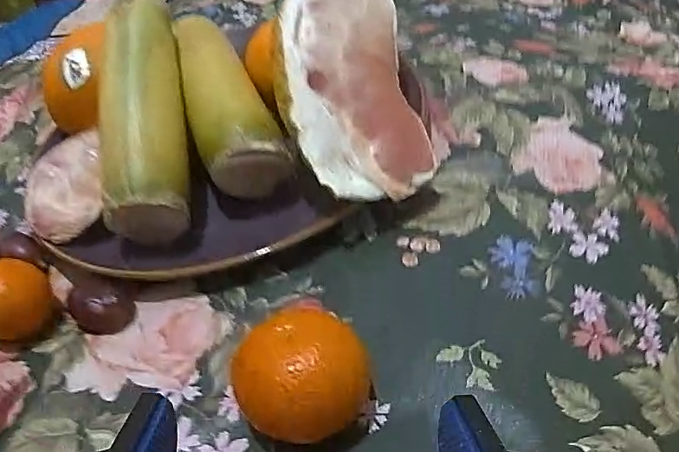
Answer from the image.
- the small orange at pixel x=302, y=380 - width: 4 cm
- camera-to-small orange at pixel x=302, y=380 distance: 13 cm
